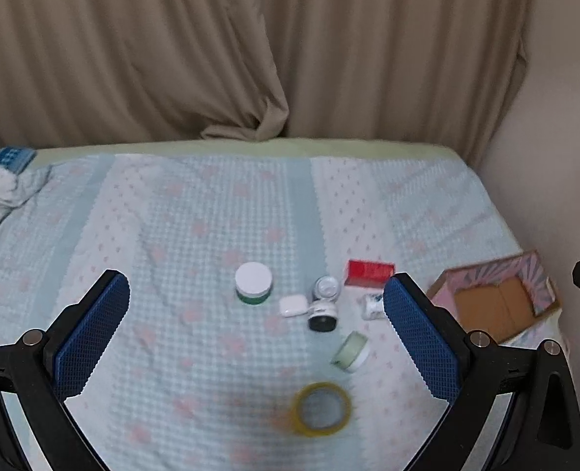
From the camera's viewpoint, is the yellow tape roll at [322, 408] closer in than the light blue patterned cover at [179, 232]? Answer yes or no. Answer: Yes
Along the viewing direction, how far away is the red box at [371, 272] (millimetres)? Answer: About 613 millimetres.
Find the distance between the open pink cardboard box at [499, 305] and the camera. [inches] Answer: Somewhere near 23.8 inches.
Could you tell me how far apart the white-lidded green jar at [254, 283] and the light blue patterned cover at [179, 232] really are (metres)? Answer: Around 0.217 metres.
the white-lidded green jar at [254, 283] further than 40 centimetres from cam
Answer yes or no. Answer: Yes
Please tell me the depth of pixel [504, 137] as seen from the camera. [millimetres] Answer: I'd say 903 millimetres.
